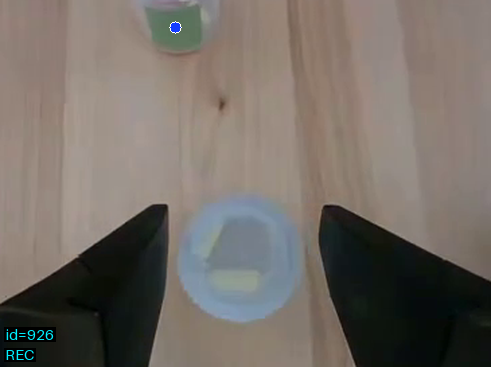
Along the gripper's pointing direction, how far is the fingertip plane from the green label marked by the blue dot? ~0.070 meters
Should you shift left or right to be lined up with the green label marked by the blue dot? left
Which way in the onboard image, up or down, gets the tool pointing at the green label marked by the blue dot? up
